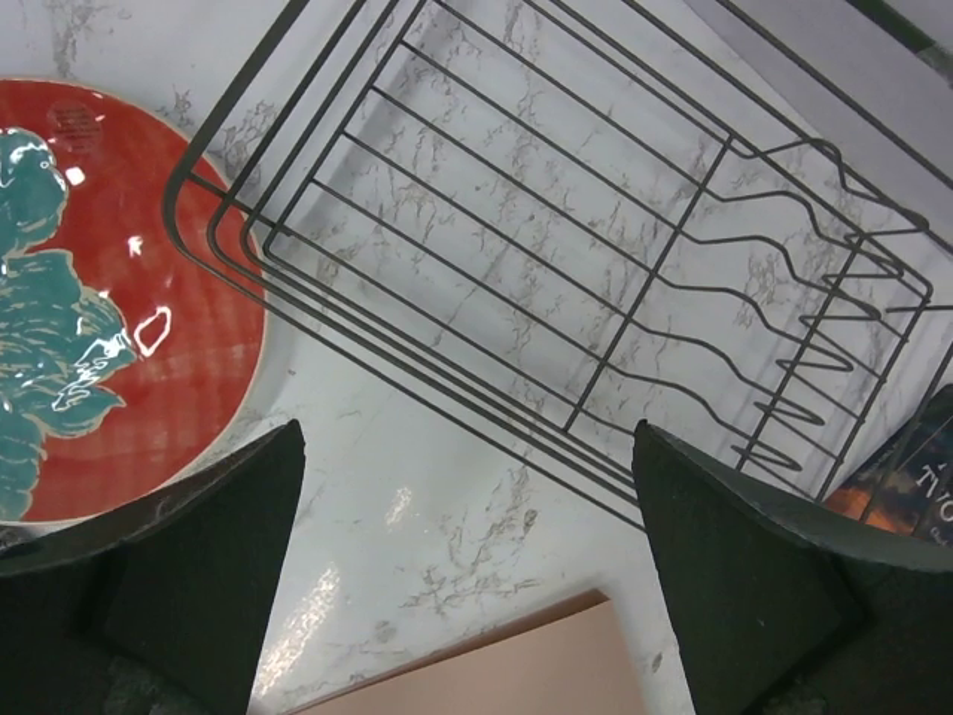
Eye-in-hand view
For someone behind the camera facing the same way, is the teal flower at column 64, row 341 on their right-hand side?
no

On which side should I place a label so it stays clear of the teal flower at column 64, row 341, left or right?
right

